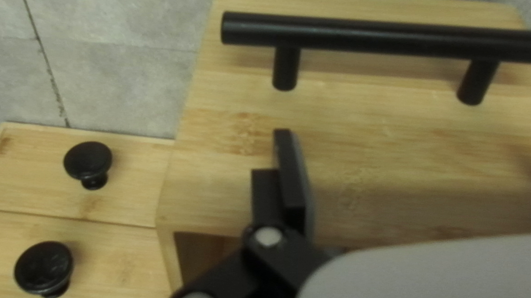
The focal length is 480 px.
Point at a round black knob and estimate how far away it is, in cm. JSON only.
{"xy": [88, 161], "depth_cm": 30.7}
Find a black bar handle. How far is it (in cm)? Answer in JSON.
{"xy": [392, 37], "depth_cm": 17.5}
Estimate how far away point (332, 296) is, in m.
0.075
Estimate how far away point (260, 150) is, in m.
0.166
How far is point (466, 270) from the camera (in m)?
0.077
